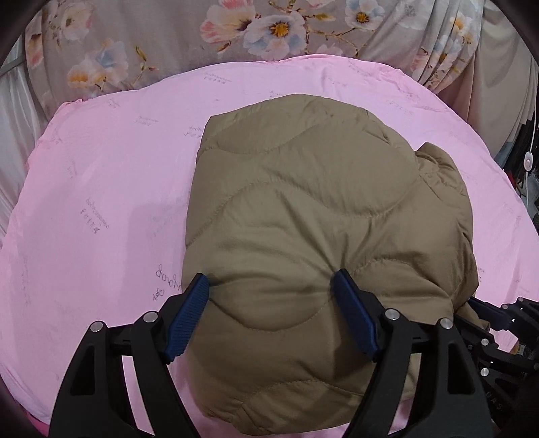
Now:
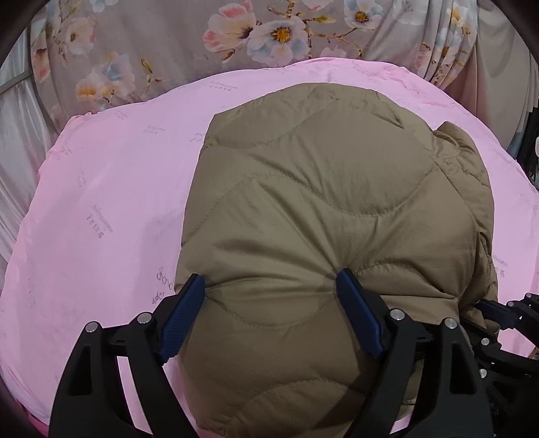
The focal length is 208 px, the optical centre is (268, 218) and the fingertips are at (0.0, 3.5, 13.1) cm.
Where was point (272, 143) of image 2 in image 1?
[273, 151]
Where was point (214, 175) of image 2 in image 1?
[216, 182]
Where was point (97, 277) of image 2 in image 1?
[94, 274]
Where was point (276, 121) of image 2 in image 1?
[276, 130]
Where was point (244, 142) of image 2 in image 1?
[245, 148]
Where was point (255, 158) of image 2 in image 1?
[256, 164]
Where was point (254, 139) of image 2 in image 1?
[255, 146]
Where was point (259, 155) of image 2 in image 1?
[260, 161]
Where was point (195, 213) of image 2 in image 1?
[198, 215]
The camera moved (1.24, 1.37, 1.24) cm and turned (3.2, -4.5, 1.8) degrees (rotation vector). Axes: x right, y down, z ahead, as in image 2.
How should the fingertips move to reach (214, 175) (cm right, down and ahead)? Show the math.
Same point in image 1: (216, 182)
Lens distortion: small
Without the rotation = (216, 182) rotated by (-3.2, 4.5, -1.8) degrees = (232, 196)
Disparity in y = 196 − 175 = 21 px
Pixels from centre = 196 − 218 = -22 px
Depth = (focal length × move down − pixels from centre × move ahead) / disparity = (208 × 1.37 − (-22) × 1.24) / 21 = (284.96 − (-27.28)) / 21 = 312.24 / 21 = 14.9 cm
Right of the camera ≈ -4.1 cm
Down from the camera ≈ -3.2 cm
From the fingertips = (right, down, depth) − fingertips = (-4.1, -3.2, 14.9) − (0.0, 3.5, 13.1) = (-4.1, -6.7, 1.8) cm
Between the fingers? no
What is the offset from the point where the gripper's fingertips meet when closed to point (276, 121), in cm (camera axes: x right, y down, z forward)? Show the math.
Same point in image 1: (276, 130)
Lens distortion: too large to triangulate
Depth ≈ 16.0 cm
Right of the camera ≈ 0.6 cm
Down from the camera ≈ -8.1 cm
From the fingertips = (right, down, depth) − fingertips = (0.6, -8.1, 16.0) − (0.0, 3.5, 13.1) = (0.6, -11.6, 2.9) cm
Between the fingers? no
